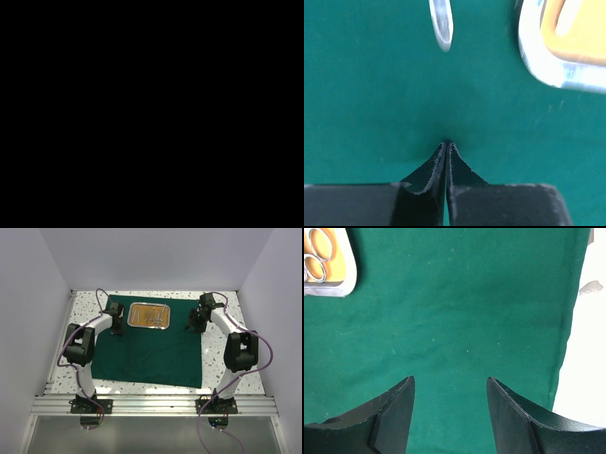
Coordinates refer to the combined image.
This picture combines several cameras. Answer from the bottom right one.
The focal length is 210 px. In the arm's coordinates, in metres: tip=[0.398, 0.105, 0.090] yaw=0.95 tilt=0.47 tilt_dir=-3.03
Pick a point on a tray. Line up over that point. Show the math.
Tray: pixel (350, 279)
Where the gripper would land: (475, 338)
Gap right in the image ≈ -0.127 m
Gap up in the image ≈ 0.053 m
Image right, in the arm's axes = (cos(yaw), sin(yaw)) = (cos(0.95), sin(0.95)) = (0.582, 0.813)
Image up, in the arm's axes = (-sin(yaw), cos(yaw)) = (-0.813, 0.582)
Move = gap right · image right + gap up · image up = -0.127 · (0.582, 0.813) + 0.053 · (-0.813, 0.582) = (-0.117, -0.072) m
Goal = tip + move = (0.398, 0.105) + (-0.117, -0.072) = (0.281, 0.033) m
Length of the move = √((-0.117)² + (-0.072)²) = 0.137 m
Lined up before moving (within 0.02 m)? 0.137 ≥ 0.02, so no
